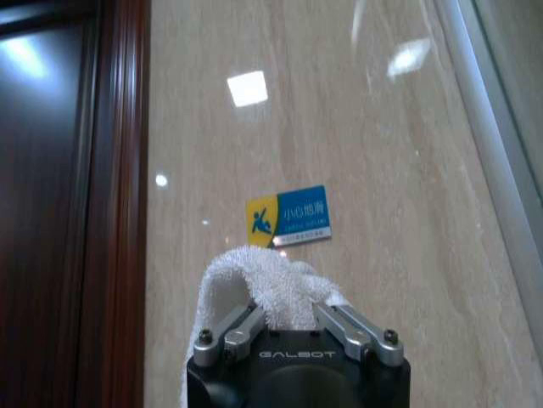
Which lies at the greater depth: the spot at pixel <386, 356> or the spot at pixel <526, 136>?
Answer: spot at pixel <526, 136>
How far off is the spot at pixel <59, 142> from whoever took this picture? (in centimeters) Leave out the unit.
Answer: 61
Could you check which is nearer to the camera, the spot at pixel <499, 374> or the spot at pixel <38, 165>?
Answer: spot at pixel <499, 374>
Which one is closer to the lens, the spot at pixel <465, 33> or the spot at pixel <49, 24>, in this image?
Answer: spot at pixel <465, 33>
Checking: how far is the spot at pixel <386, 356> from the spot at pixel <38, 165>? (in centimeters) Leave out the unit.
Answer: 76
